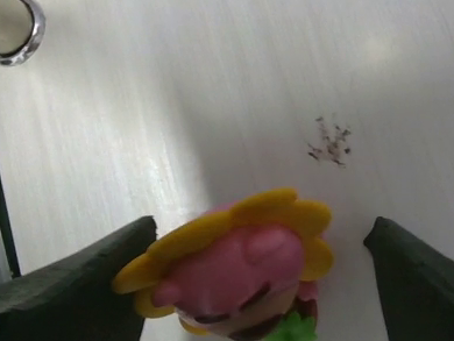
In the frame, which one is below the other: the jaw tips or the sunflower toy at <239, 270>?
The sunflower toy at <239, 270>.
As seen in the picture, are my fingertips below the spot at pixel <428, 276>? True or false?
False.
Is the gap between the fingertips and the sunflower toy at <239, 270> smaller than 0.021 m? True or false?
False.
